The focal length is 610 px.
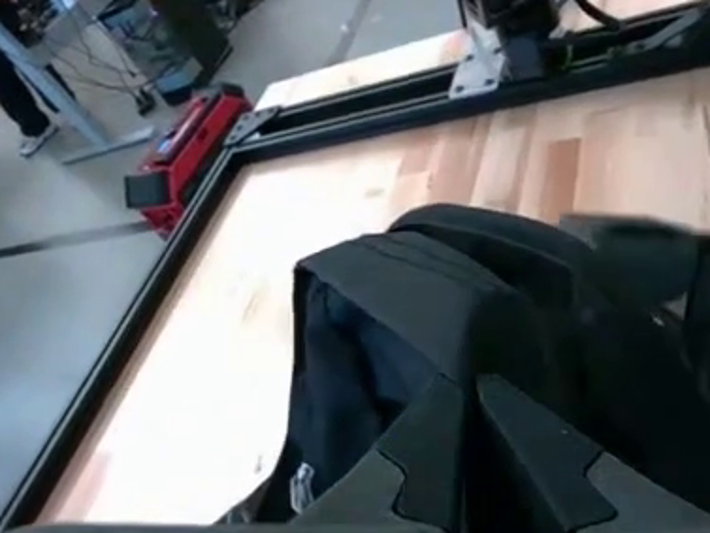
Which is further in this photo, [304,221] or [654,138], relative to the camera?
[304,221]

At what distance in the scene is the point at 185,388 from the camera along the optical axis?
1.739ft

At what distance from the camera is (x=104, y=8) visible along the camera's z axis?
10.989 ft

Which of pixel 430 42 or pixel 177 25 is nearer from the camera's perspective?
pixel 430 42

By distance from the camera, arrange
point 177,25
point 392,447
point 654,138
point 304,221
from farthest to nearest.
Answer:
point 177,25, point 304,221, point 654,138, point 392,447

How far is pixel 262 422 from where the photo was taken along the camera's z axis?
1.507ft

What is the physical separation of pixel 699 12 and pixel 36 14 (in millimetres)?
3660

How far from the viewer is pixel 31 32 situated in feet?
10.991

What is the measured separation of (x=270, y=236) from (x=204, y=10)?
326.4cm

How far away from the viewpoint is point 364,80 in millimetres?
763

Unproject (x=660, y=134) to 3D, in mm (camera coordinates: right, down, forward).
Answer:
(243, -105, 468)

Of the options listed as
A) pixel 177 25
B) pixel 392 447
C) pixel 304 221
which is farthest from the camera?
pixel 177 25

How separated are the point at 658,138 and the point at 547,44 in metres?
0.139

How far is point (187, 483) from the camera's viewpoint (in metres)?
0.455

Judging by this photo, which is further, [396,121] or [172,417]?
[396,121]

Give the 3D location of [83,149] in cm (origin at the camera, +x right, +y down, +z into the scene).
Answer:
(-157.8, -67.9, 376.2)

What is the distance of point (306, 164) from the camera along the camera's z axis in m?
0.694

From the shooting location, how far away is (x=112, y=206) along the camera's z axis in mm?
3053

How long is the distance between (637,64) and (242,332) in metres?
0.420

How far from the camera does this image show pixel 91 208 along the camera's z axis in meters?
3.139

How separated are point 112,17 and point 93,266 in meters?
1.447

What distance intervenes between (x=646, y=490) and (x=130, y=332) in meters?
0.599

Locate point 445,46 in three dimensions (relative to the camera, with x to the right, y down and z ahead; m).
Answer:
(0.108, -0.260, 0.727)
